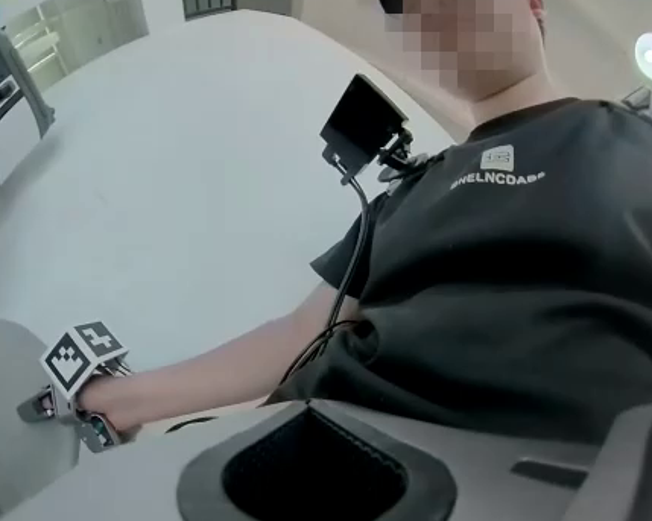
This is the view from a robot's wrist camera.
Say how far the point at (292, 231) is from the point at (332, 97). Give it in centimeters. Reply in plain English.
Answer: The real-world distance between the point at (292, 231) and the point at (332, 97) is approximately 92.6 cm.
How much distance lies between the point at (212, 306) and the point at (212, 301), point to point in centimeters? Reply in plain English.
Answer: The distance from the point at (212, 306) to the point at (212, 301) is 1.3 cm.
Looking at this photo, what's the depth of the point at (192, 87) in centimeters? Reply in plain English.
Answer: The camera sees the point at (192, 87) at a depth of 101.3 cm.
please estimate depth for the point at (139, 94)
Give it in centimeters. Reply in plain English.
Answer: From the lens, the point at (139, 94) is about 93.7 cm away.
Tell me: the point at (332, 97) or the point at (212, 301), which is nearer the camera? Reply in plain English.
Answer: Comparing the point at (332, 97) and the point at (212, 301), the smaller distance from the camera belongs to the point at (212, 301).
